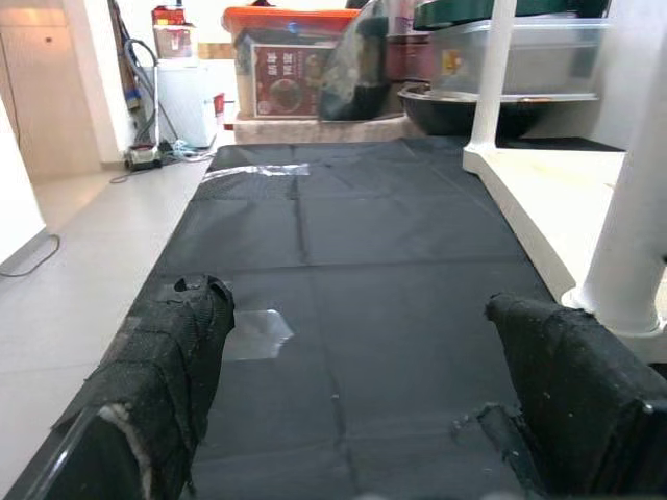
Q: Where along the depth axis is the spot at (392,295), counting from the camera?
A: 0.300 metres
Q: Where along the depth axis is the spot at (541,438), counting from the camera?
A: 0.080 metres
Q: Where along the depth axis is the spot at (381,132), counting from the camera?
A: 0.919 metres
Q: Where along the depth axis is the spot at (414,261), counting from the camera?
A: 0.345 metres
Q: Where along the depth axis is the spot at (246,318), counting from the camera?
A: 0.274 metres
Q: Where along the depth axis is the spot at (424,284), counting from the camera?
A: 0.313 metres
